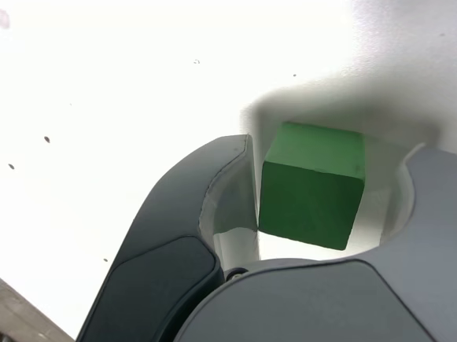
Input: Verify: width of the green cube > 9 cm?
Output: no
